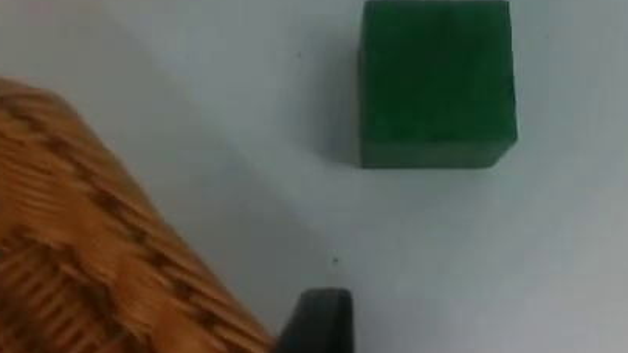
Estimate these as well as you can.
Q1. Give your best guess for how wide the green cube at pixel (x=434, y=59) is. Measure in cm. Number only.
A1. 5.0

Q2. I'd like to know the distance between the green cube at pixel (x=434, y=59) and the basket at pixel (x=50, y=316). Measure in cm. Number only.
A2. 15.1

